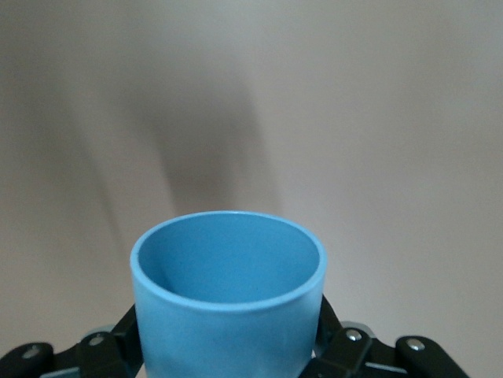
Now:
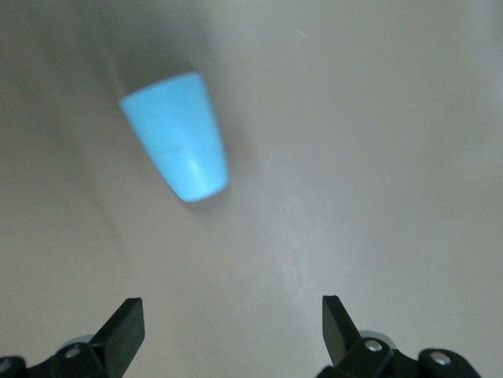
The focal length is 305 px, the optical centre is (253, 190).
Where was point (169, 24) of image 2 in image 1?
out of view
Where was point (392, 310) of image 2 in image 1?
[370, 275]
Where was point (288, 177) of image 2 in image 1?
[258, 112]
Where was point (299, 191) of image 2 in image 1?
[270, 127]
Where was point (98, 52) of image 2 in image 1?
out of view
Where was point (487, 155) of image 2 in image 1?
[472, 105]
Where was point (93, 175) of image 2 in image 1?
[70, 95]
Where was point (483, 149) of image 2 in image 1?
[468, 98]
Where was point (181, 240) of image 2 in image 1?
[146, 169]
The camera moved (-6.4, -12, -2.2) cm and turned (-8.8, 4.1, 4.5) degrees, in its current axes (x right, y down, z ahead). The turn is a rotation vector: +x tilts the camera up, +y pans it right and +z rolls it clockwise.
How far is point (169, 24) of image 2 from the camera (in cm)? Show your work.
Same point in image 1: out of view, so can't triangulate
Depth by eye ≈ 29.0 cm
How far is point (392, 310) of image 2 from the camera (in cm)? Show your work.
Same point in image 1: (370, 275)
Lens distortion: small
With the camera's turn undone = (370, 275) rotated by (8.8, -4.1, -4.5) degrees = (347, 217)
Disparity in y = 217 − 310 = -93 px
Pixels from centre = 217 − 190 = 27 px
Depth = (focal length × move down − pixels from centre × move ahead) / disparity = (305 × (-12) − 27 × (-2.2)) / (-93) = (-3660 − (-59.4)) / (-93) = -3600.6 / (-93) = 38.7 cm
